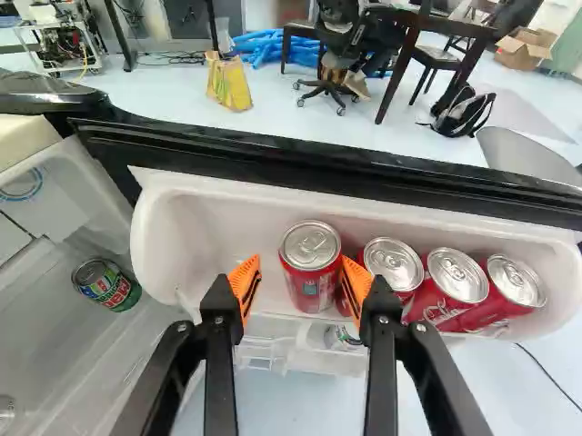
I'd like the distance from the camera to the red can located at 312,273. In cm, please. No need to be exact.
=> 18
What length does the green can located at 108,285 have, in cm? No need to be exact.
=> 12
